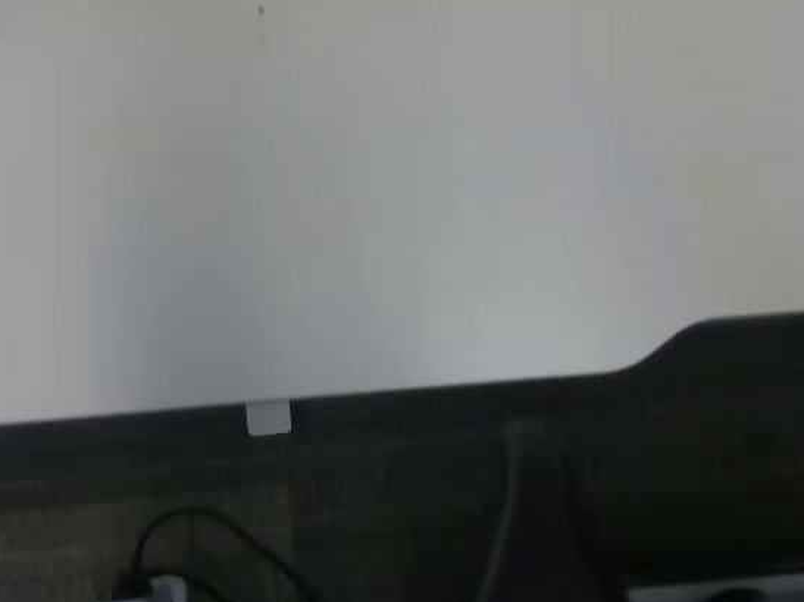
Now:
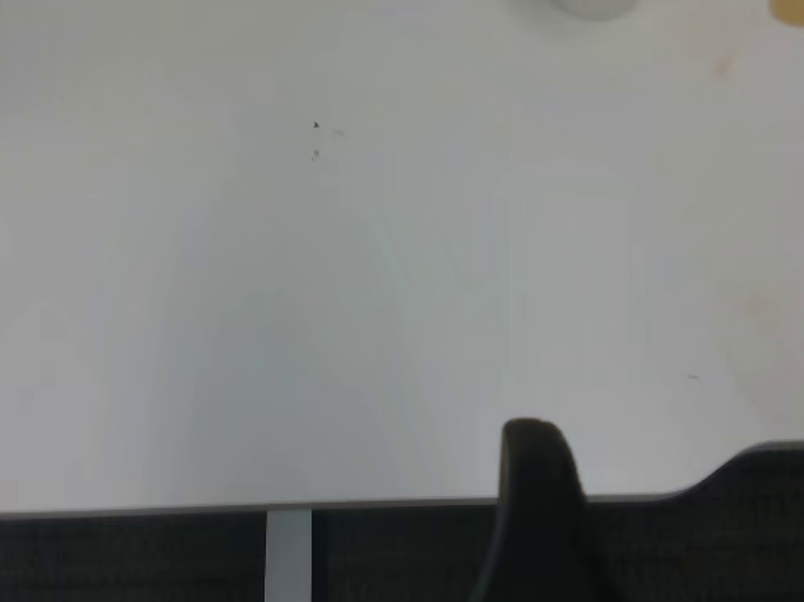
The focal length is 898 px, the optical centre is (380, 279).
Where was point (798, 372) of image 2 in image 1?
[743, 247]
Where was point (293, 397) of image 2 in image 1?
[260, 299]
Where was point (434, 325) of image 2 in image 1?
[394, 219]
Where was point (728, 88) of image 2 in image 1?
out of view
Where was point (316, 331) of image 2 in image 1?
[278, 231]
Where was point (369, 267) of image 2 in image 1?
[326, 161]
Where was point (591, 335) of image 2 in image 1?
[547, 221]
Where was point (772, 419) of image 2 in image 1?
[716, 295]
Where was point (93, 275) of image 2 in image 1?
[46, 182]
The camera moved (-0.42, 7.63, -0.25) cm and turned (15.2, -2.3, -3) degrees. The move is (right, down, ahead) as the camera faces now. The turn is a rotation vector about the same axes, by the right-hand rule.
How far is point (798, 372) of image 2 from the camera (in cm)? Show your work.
Same point in image 1: (743, 247)
Lens distortion: small
Without the rotation = (743, 247) rotated by (-15.2, 2.3, 3) degrees = (792, 512)
Shift in y = 512 - 372 = 140 px
Pixels from centre = 512 - 279 = 233 px
Depth = (focal length * move down - pixels from centre * move ahead) / shift = (898 * 7.63 - 233 * (-0.25)) / 140 = (6851.74 - (-58.25)) / 140 = 6909.99 / 140 = 49.4 cm
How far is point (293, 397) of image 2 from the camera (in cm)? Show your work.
Same point in image 1: (260, 299)
Lens distortion: small
Without the rotation = (260, 299) rotated by (-15.2, 2.3, 3) degrees = (285, 538)
Shift in y = 538 - 397 = 141 px
Pixels from centre = 538 - 279 = 259 px
Depth = (focal length * move down - pixels from centre * move ahead) / shift = (898 * 7.63 - 259 * (-0.25)) / 141 = (6851.74 - (-64.75)) / 141 = 6916.49 / 141 = 49.1 cm
